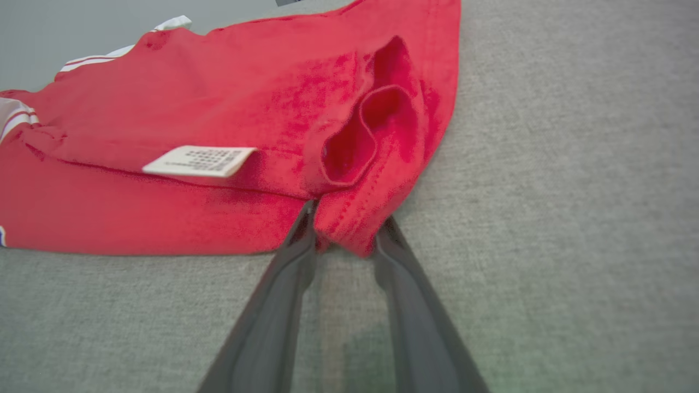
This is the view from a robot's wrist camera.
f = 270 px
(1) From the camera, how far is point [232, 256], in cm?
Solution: The estimated depth of point [232, 256] from the camera is 10.4cm.
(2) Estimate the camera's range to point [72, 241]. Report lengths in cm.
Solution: From where the picture was taken, point [72, 241] is about 12.2cm away.
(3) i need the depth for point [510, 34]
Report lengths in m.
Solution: Point [510, 34] has a depth from the camera of 0.143m.
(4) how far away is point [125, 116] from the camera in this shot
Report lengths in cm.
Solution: Point [125, 116] lies at roughly 16.6cm from the camera.
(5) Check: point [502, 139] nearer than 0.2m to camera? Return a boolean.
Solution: true
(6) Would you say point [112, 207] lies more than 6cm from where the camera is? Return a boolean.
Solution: true
